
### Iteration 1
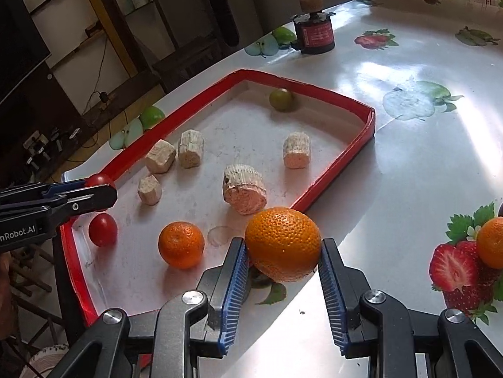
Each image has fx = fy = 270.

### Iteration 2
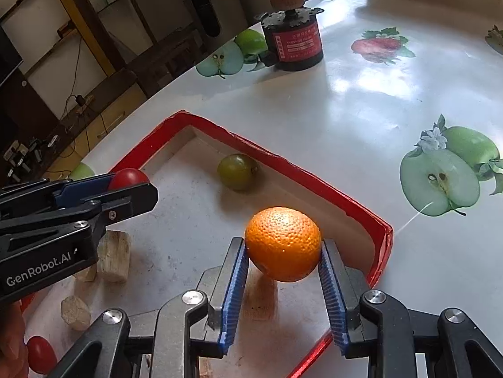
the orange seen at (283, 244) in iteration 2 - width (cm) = 3.1
